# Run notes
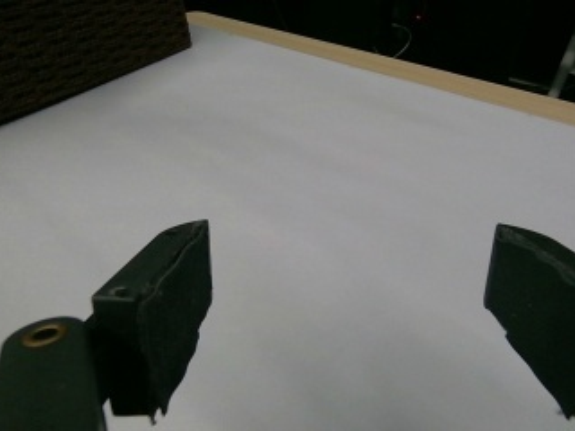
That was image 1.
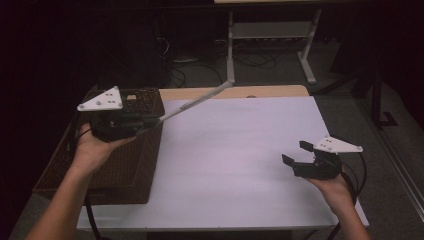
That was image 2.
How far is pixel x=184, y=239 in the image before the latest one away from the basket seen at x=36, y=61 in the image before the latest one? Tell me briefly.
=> Roughly 40.8 cm.
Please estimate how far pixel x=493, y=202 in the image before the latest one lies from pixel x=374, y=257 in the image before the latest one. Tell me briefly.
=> Around 10.3 cm, point to point.
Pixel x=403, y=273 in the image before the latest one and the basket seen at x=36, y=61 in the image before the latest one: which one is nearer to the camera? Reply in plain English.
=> Pixel x=403, y=273 in the image before the latest one, I think.
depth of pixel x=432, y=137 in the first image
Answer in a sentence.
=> The camera is 33.6 cm from pixel x=432, y=137 in the first image.
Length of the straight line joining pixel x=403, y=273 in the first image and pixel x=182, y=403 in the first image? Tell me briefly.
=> About 13.9 cm apart.
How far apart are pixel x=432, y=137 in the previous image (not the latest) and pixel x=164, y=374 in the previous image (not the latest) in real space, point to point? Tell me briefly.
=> 31.8 cm
